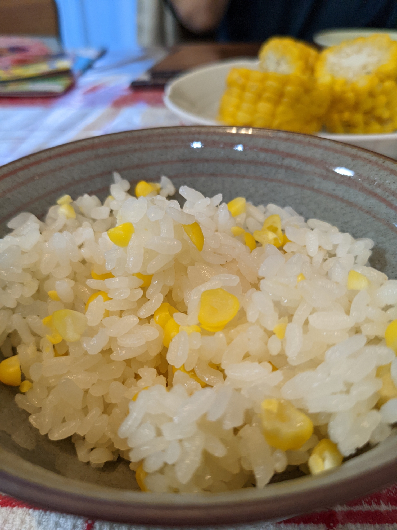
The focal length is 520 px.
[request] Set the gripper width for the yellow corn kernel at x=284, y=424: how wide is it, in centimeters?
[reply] About 0.9 cm, judging by the image.
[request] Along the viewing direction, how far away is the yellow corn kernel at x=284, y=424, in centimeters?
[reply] The yellow corn kernel at x=284, y=424 sits about 10.7 cm away.
